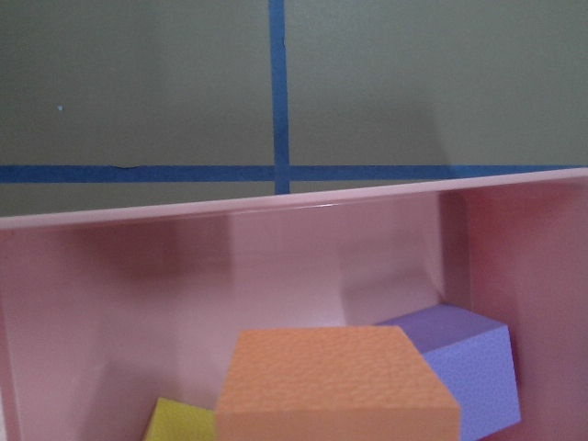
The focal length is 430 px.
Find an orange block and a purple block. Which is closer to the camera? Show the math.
Orange block: pixel (350, 383), depth ≈ 9.3 cm
Purple block: pixel (464, 344), depth ≈ 24.3 cm
Depths: 9.3 < 24.3
Answer: orange block
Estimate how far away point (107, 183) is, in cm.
25.0
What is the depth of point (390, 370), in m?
0.10
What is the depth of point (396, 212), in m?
0.29
